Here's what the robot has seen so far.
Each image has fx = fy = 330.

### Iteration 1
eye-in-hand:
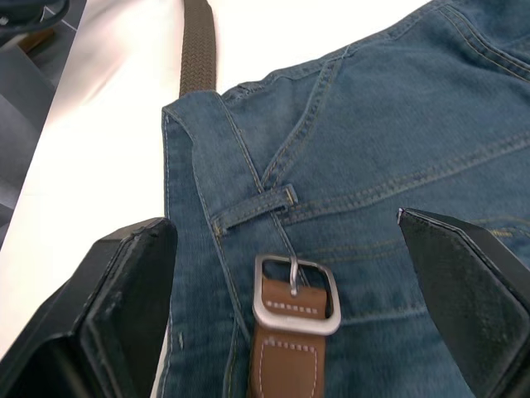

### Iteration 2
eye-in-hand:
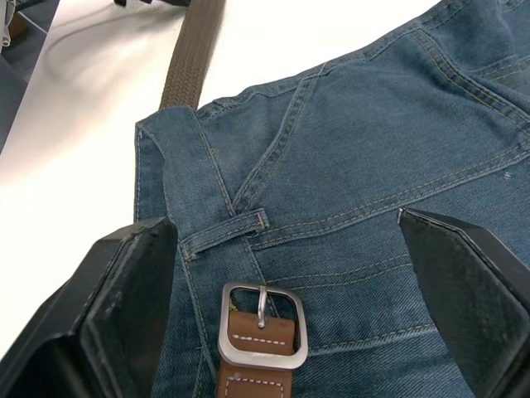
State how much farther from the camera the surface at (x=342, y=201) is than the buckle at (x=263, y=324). That's about 6.1 cm.
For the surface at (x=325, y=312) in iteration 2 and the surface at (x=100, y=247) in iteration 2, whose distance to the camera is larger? The surface at (x=325, y=312) in iteration 2 is further.
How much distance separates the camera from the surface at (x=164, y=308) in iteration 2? About 8.4 cm.
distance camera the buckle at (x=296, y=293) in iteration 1 Roughly 14.2 cm from the viewpoint.
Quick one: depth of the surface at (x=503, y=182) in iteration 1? It's 18.6 cm away.
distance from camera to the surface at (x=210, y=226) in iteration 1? It's about 19.6 cm away.
